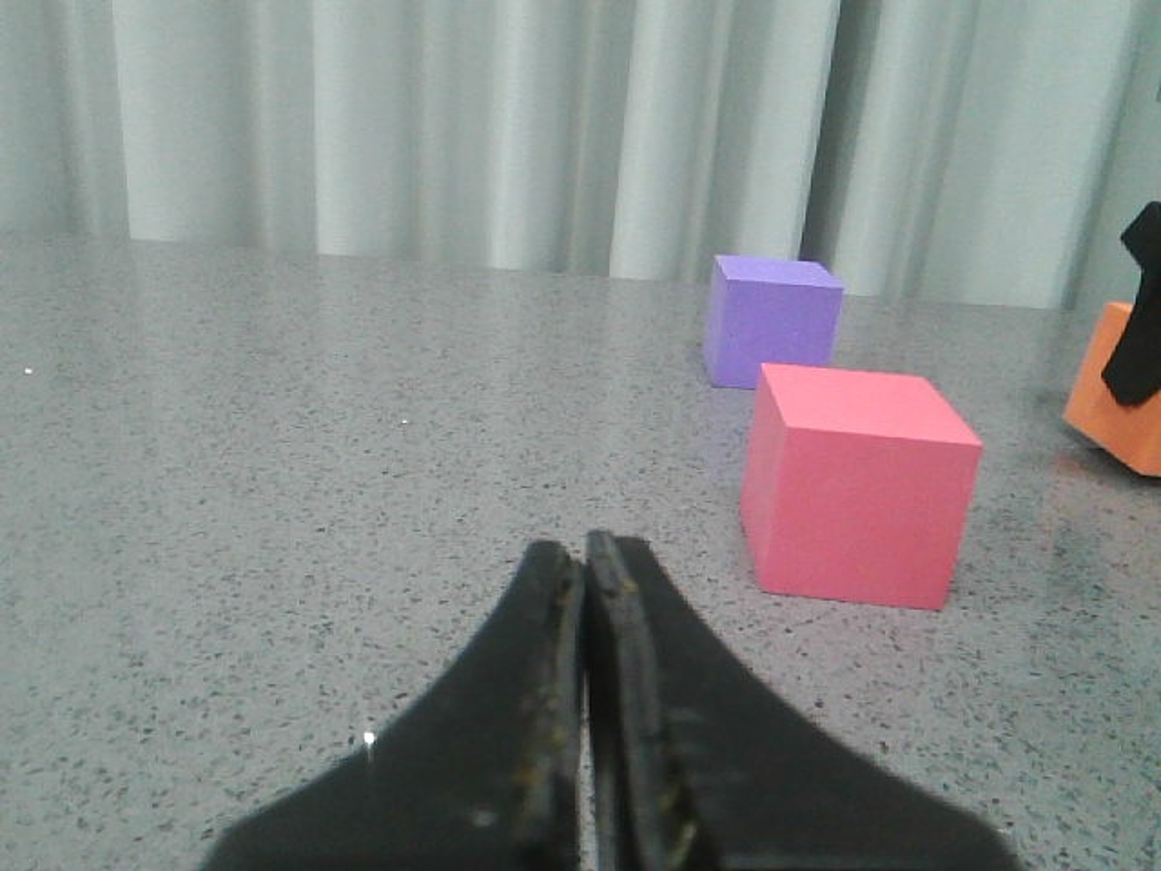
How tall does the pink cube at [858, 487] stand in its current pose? ~6.0 centimetres
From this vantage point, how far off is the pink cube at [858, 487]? ~27.9 centimetres
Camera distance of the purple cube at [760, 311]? ~46.6 centimetres
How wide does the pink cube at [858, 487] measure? ~7.6 centimetres
